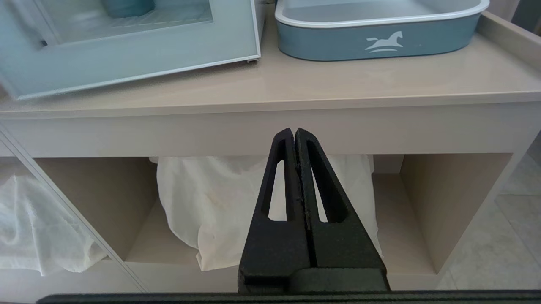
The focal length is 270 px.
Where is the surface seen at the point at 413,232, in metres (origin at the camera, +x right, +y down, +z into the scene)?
(0.388, 0.220, 0.739)

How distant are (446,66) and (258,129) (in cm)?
29.3

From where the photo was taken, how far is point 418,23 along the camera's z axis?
0.402 metres

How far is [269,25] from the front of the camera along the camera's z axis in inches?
23.51

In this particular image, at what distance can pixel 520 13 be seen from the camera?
0.892m

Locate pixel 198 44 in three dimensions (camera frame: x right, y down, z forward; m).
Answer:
(-0.116, -0.169, 0.436)

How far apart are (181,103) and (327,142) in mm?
218

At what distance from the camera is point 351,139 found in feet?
1.324

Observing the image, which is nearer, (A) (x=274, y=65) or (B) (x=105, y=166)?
(A) (x=274, y=65)

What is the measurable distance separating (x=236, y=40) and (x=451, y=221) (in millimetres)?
585

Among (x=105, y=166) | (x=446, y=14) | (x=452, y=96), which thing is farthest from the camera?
(x=105, y=166)

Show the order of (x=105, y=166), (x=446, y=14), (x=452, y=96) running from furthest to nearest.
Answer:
1. (x=105, y=166)
2. (x=446, y=14)
3. (x=452, y=96)

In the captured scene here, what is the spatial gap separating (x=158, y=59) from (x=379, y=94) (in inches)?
13.68

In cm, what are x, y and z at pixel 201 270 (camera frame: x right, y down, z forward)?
(-18.6, 32.0, 73.1)

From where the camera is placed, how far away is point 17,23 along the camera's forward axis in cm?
41.6

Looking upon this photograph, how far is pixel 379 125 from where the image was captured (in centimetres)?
38.3

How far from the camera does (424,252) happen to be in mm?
698

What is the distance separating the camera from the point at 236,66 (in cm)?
46.6

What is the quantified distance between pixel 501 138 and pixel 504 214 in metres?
1.064

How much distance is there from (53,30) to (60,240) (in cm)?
61.4

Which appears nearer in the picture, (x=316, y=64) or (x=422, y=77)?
(x=422, y=77)

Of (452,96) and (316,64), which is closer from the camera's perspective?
(452,96)

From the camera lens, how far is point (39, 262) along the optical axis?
0.765 meters
